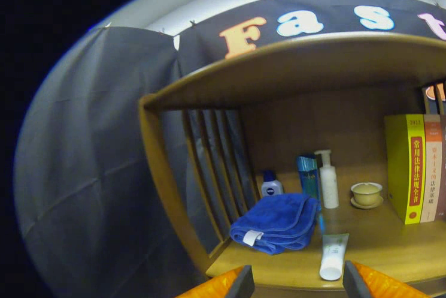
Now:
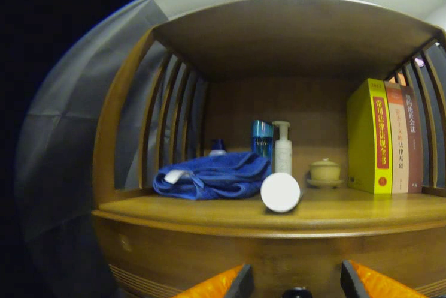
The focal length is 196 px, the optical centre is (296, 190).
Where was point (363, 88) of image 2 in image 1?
[401, 121]
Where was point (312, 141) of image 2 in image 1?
[354, 160]
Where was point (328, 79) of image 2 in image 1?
[362, 90]
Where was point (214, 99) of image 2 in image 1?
[250, 125]
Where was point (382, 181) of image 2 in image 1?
[412, 215]
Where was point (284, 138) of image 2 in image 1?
[327, 165]
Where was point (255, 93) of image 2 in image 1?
[290, 116]
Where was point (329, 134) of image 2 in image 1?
[369, 153]
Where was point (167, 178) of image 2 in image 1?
[244, 240]
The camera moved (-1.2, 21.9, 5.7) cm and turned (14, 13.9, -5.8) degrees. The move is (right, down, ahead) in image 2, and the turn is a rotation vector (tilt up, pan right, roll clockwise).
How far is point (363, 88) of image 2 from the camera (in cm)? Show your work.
Same point in image 1: (401, 121)
Lens distortion: too large to triangulate
Depth by eye: about 38.9 cm
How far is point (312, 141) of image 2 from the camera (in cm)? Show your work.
Same point in image 1: (354, 160)
Lens distortion: too large to triangulate
Depth by eye: about 55.1 cm
